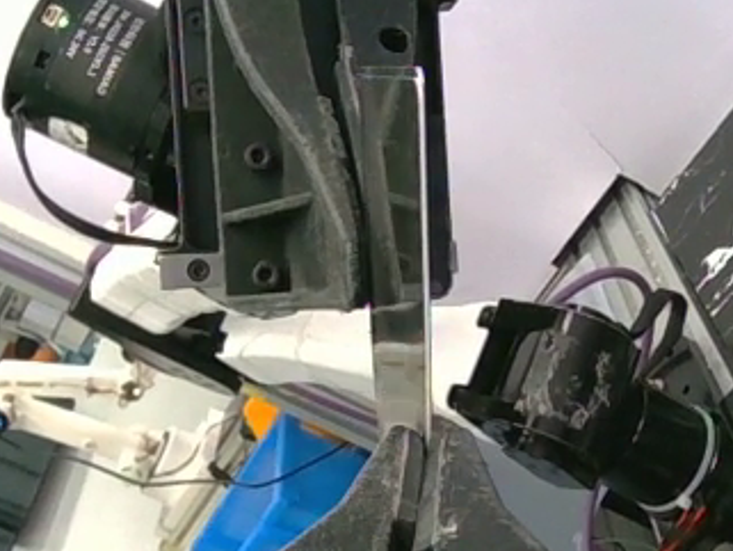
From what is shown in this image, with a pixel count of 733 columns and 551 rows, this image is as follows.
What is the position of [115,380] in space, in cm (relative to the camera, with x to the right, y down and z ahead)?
(-35.5, 15.3, 146.1)

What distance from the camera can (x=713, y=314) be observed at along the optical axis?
601 mm

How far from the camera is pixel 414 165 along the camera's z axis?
20.6cm

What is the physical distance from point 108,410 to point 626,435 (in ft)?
3.691

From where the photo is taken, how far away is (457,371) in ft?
1.721

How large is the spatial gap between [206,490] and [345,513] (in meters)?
1.339

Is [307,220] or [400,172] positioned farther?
[307,220]

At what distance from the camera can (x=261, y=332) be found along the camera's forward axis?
606 mm

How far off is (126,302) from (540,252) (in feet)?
1.261

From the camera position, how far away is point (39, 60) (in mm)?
325

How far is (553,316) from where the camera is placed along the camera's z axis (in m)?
0.496

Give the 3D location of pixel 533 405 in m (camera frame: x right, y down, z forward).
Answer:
(0.082, 0.064, 0.477)

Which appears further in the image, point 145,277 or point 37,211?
point 37,211

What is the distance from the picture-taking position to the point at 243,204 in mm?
255

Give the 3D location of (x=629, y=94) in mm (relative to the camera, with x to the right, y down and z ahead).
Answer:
(206, -141, 764)

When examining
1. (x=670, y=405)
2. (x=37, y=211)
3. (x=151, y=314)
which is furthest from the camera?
(x=37, y=211)

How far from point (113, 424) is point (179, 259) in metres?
1.281

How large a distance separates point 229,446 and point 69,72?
3.699 ft

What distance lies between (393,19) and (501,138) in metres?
0.553

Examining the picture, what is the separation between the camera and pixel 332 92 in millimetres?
231

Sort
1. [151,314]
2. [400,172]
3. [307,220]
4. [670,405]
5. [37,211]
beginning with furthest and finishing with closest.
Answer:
[37,211], [151,314], [670,405], [307,220], [400,172]

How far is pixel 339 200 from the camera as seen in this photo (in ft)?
0.648
